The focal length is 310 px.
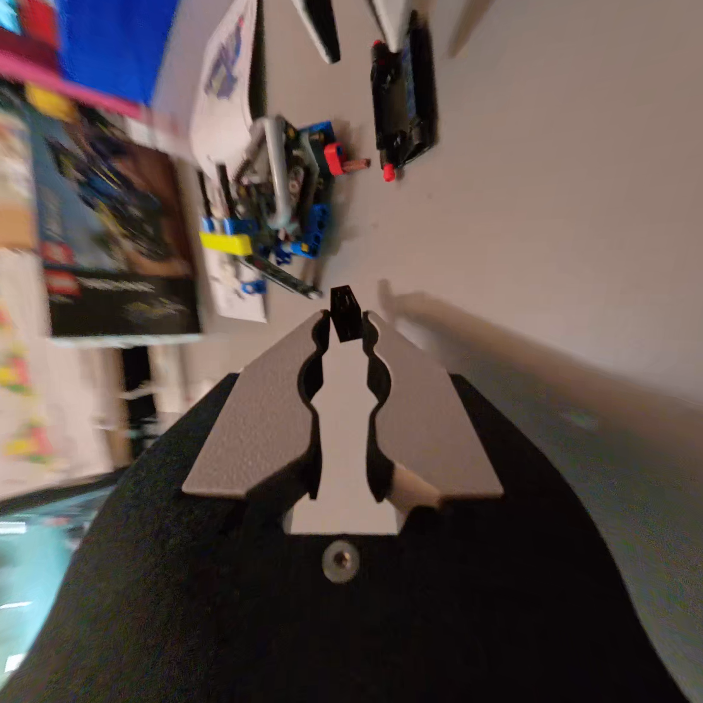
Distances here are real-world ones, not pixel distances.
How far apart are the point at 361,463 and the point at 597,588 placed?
0.144m

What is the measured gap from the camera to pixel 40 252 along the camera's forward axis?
28.4cm

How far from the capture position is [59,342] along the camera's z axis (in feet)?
0.936

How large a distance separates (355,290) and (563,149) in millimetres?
107

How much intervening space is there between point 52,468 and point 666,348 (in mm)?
553

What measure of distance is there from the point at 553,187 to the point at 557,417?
0.259 ft

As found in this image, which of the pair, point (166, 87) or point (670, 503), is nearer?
point (670, 503)

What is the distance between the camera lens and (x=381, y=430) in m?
0.078

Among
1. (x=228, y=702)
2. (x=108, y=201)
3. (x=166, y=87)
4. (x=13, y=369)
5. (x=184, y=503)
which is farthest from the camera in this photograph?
(x=166, y=87)

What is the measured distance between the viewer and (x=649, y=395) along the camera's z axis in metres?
0.094

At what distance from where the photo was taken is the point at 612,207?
96mm

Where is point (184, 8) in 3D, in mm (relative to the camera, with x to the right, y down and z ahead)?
(-189, -387, 342)

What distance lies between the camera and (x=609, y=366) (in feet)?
0.327

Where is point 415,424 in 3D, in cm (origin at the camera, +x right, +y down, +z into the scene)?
(1.6, 1.9, 8.0)

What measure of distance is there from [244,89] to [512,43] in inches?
7.76

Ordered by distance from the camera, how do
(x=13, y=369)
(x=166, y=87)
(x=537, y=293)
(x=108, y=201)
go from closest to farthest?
1. (x=537, y=293)
2. (x=108, y=201)
3. (x=13, y=369)
4. (x=166, y=87)

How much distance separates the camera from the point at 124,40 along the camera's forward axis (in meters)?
0.375

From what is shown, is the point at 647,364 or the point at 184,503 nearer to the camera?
the point at 184,503

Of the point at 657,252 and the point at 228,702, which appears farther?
the point at 657,252

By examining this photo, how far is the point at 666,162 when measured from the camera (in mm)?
88

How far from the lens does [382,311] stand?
166 millimetres

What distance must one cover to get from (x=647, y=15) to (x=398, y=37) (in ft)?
0.238

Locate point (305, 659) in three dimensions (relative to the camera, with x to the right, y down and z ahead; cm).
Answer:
(-0.6, 4.0, 4.1)
